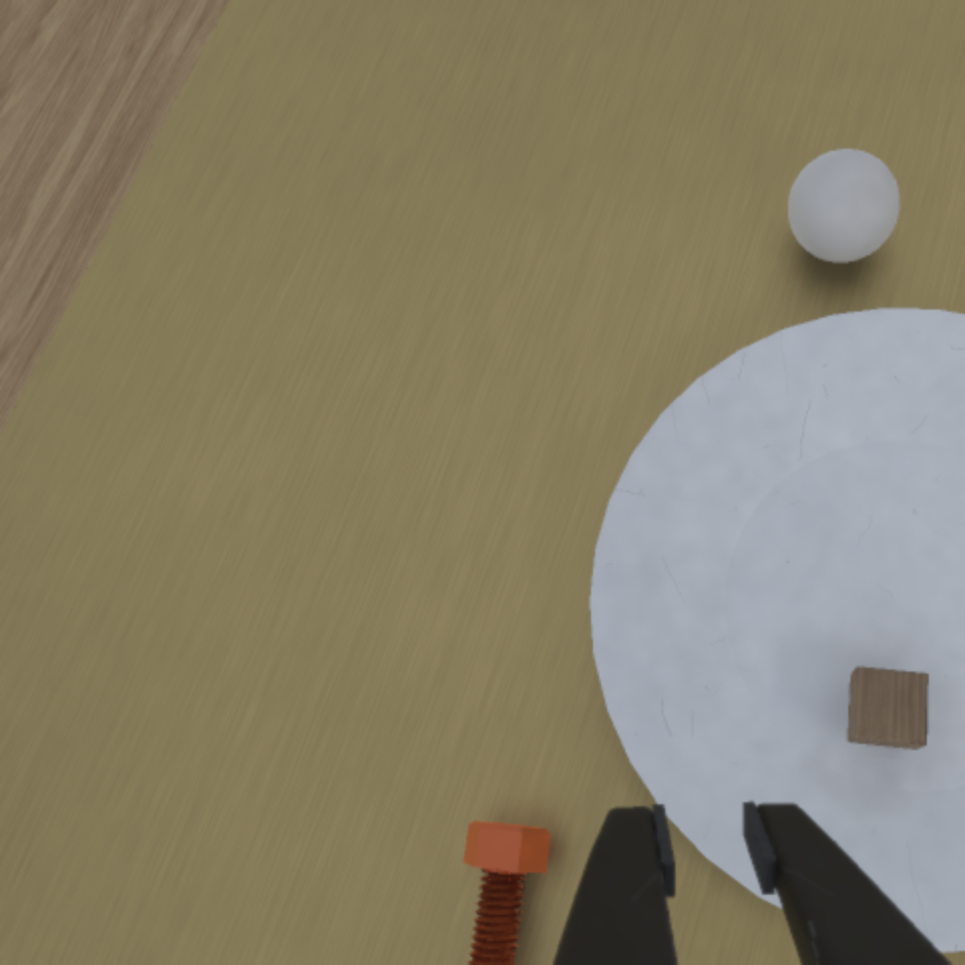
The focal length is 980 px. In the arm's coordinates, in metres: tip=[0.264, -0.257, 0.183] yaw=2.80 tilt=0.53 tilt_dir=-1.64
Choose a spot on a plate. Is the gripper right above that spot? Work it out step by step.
Plate: at (947, 567)
Spot straight below the gripper: (727, 821)
Gap right in the picture ≈ 0.084 m
Gap up in the picture ≈ 0.083 m
Picture right, in the arm's axes = (cos(yaw), sin(yaw)) = (cos(2.80), sin(2.80)) = (-0.942, 0.335)
Picture up, in the arm's axes = (-sin(yaw), cos(yaw)) = (-0.335, -0.942)
Move = gap right · picture right + gap up · picture up = 0.084 · (-0.942, 0.335) + 0.083 · (-0.335, -0.942) = (-0.107, -0.050) m
Goal = tip + move = (0.264, -0.257) + (-0.107, -0.050) = (0.157, -0.307) m
Length of the move = √((-0.107)² + (-0.050)²) = 0.118 m
Lined up (within 0.02 m)? 0.118 ≥ 0.02, so no
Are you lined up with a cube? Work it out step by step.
Cube: at (887, 708)
Spot straight below the gripper: (727, 821)
Gap right in the picture ≈ 0.054 m
Gap up in the picture ≈ 0.033 m
Picture right, in the arm's axes = (cos(yaw), sin(yaw)) = (cos(2.80), sin(2.80)) = (-0.942, 0.335)
Picture up, in the arm's axes = (-sin(yaw), cos(yaw)) = (-0.335, -0.942)
Move = gap right · picture right + gap up · picture up = 0.054 · (-0.942, 0.335) + 0.033 · (-0.335, -0.942) = (-0.062, -0.013) m
Goal = tip + move = (0.264, -0.257) + (-0.062, -0.013) = (0.202, -0.270) m
Length of the move = √((-0.062)² + (-0.013)²) = 0.063 m
Lined up (within 0.02 m)? 0.063 ≥ 0.02, so no
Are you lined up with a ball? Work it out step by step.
Ball: at (843, 206)
Spot straight below the gripper: (727, 821)
Gap right in the picture ≈ 0.057 m
Gap up in the picture ≈ 0.215 m
Picture right, in the arm's axes = (cos(yaw), sin(yaw)) = (cos(2.80), sin(2.80)) = (-0.942, 0.335)
Picture up, in the arm's axes = (-sin(yaw), cos(yaw)) = (-0.335, -0.942)
Move = gap right · picture right + gap up · picture up = 0.057 · (-0.942, 0.335) + 0.215 · (-0.335, -0.942) = (-0.126, -0.183) m
Goal = tip + move = (0.264, -0.257) + (-0.126, -0.183) = (0.138, -0.440) m
Length of the move = √((-0.126)² + (-0.183)²) = 0.222 m
Lined up (within 0.02 m)? 0.222 ≥ 0.02, so no
